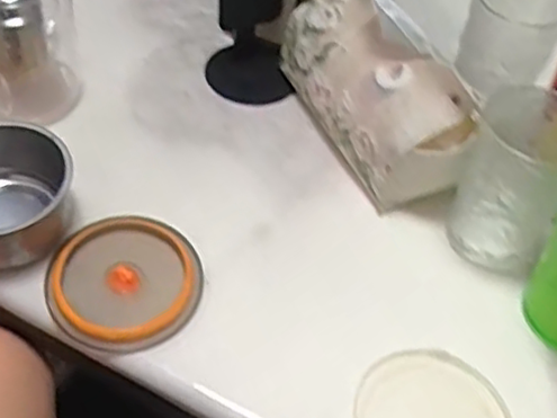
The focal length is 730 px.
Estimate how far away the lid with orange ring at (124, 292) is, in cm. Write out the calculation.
Opposite edges: (44, 284), (203, 284)
Real size ≈ 11.7 cm
Size in pixels = 203 − 44 = 159 px
Distance from the camera = focal length × real size / size in pixels = 730 × 11.7 / 159 = 53.7 cm
